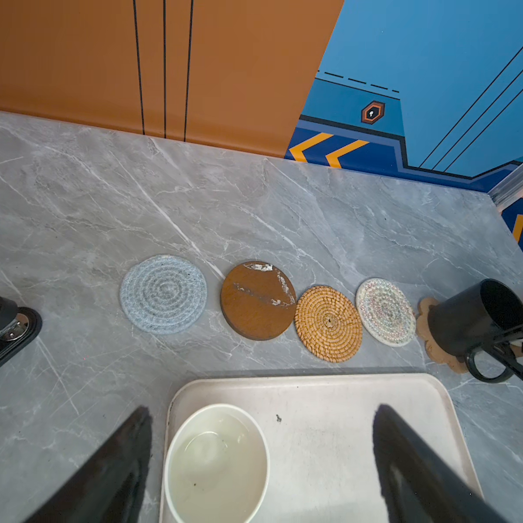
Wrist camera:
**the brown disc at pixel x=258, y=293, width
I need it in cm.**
10.8 cm

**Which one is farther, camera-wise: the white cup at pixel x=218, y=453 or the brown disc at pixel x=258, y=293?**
The brown disc

